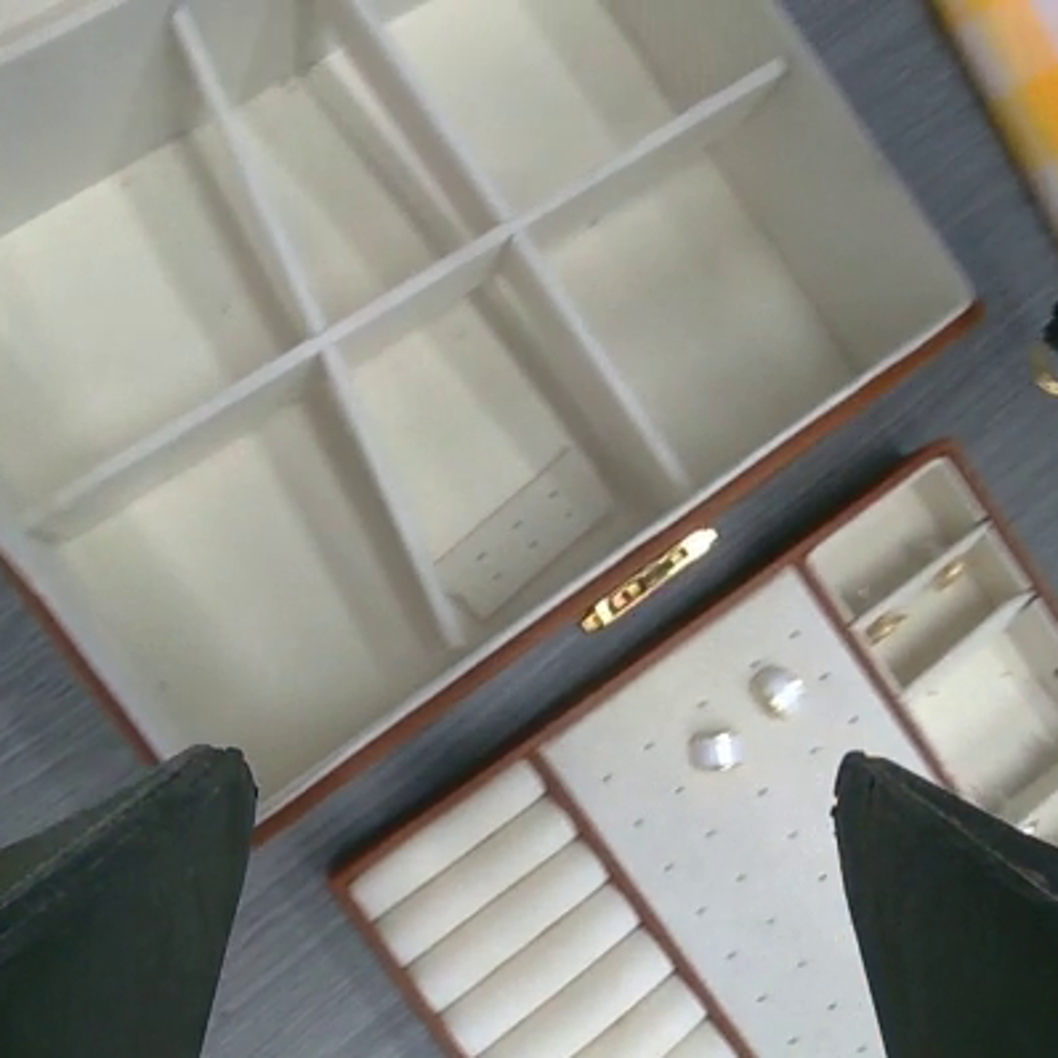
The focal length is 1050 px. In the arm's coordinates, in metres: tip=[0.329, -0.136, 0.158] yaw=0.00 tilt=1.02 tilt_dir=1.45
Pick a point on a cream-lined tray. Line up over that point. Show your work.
Cream-lined tray: pixel (618, 905)
Going straight down, the gripper lands at: (447, 774)
Offset right in the picture ~ 0.043 m
Offset up in the picture ~ -0.034 m
Picture right, in the arm's axes = (cos(yaw), sin(yaw)) = (cos(0.00), sin(0.00)) = (1.000, 0.000)
Picture up, in the arm's axes = (-sin(yaw), cos(yaw)) = (0.000, 1.000)
Move = offset right * picture right + offset up * picture up = 0.043 * (1.000, 0.000) + (-0.034) * (0.000, 1.000) = (0.043, -0.034) m
New position = tip + move = (0.329, -0.136) + (0.043, -0.034) = (0.372, -0.170) m
Length of the move = sqrt(0.043**2 + (-0.034)**2) = 0.055 m
Lined up before the move (within 0.02 m)? 0.055 >= 0.02, so no
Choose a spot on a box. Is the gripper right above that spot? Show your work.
Box: pixel (322, 333)
Going straight down, the gripper lands at: (447, 774)
Offset right in the picture ~ -0.035 m
Offset up in the picture ~ 0.102 m
Picture right, in the arm's axes = (cos(yaw), sin(yaw)) = (cos(0.00), sin(0.00)) = (1.000, 0.000)
Picture up, in the arm's axes = (-sin(yaw), cos(yaw)) = (0.000, 1.000)
Move = offset right * picture right + offset up * picture up = -0.035 * (1.000, 0.000) + 0.102 * (0.000, 1.000) = (-0.035, 0.102) m
New position = tip + move = (0.329, -0.136) + (-0.035, 0.102) = (0.294, -0.034) m
Length of the move = sqrt((-0.035)**2 + 0.102**2) = 0.108 m
Lined up (within 0.02 m)? 0.108 >= 0.02, so no
